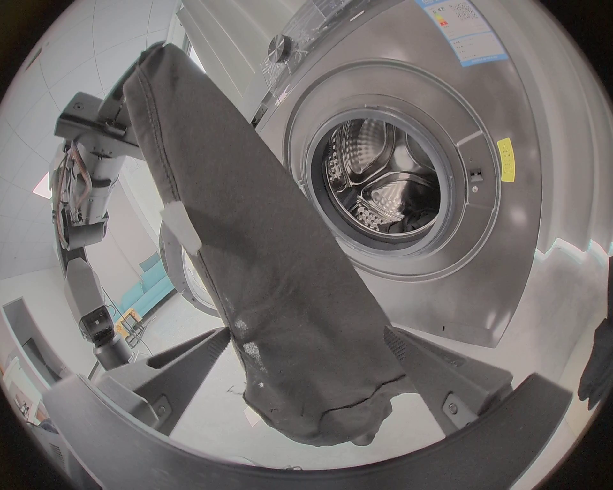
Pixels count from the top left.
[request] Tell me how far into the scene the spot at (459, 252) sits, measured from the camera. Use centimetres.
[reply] 22.6 centimetres.
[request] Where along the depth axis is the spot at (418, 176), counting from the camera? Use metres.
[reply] 0.442 metres.
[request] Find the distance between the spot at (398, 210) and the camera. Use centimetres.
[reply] 56.2 centimetres.
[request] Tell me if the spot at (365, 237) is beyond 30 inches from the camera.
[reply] No.
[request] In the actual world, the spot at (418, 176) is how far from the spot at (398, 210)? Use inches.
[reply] 5.8 inches.
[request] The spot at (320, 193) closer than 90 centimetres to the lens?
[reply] Yes.
